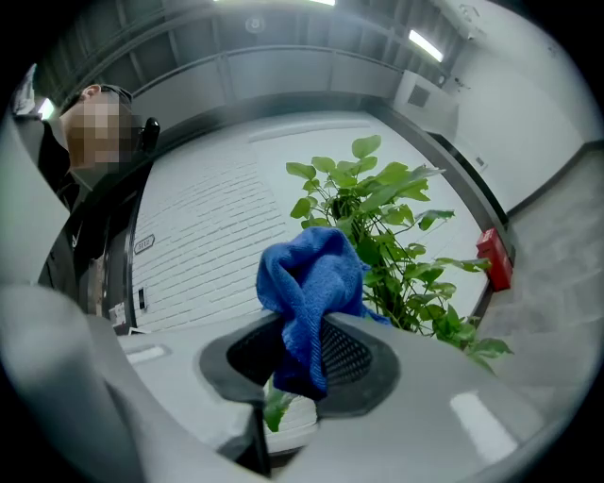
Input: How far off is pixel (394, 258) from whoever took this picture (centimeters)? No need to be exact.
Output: 50 centimeters
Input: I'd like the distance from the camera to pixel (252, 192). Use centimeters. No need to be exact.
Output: 104 centimeters
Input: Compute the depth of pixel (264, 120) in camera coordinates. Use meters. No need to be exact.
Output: 1.56 meters
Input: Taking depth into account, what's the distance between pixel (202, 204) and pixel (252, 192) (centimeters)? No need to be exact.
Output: 42 centimeters
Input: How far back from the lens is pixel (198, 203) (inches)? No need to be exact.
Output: 39 inches
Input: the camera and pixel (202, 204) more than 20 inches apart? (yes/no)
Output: Yes
